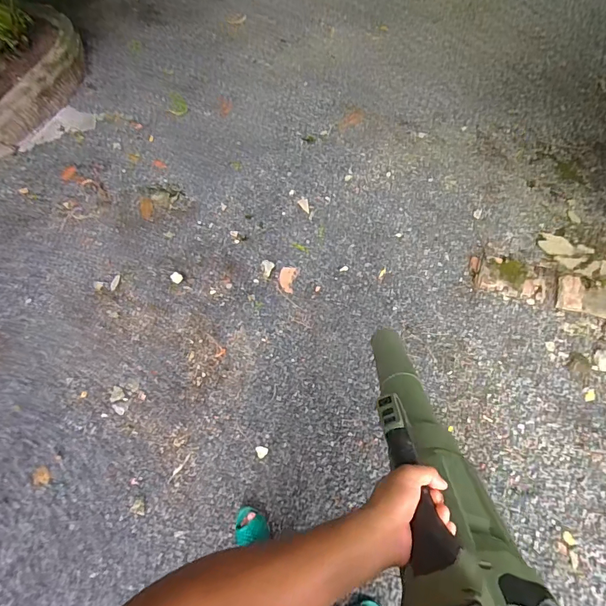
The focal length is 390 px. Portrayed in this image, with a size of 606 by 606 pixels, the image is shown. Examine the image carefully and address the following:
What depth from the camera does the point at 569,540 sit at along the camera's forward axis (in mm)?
1191

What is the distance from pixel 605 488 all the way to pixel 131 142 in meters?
2.707

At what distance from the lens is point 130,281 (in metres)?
1.793

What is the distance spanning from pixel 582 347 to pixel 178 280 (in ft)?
5.456

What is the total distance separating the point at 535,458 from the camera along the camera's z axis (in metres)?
1.315

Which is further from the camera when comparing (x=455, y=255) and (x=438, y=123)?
(x=438, y=123)

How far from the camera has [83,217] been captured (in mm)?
1999

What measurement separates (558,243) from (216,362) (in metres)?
1.598

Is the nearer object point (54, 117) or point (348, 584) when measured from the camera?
point (348, 584)

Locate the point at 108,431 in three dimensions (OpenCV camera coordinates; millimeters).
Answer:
(-720, 478, 1460)

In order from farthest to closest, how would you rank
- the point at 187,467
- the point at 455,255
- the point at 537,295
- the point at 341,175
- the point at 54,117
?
the point at 54,117 → the point at 341,175 → the point at 455,255 → the point at 537,295 → the point at 187,467

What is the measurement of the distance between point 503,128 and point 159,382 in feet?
7.251

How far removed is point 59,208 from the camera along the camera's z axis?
2026 mm

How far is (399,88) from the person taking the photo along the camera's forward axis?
2.445 m

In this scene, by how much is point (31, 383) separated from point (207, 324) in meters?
0.731

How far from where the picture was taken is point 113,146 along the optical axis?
2286 millimetres

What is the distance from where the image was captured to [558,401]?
4.633ft

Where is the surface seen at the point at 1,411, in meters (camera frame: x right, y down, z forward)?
(-1.159, 0.415, 1.515)

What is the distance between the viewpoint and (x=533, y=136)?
2145 millimetres

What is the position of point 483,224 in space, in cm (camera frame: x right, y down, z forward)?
(85.0, -36.8, 185.8)

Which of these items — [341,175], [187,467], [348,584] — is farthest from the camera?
[341,175]

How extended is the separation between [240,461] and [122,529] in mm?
431

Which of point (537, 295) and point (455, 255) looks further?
point (455, 255)
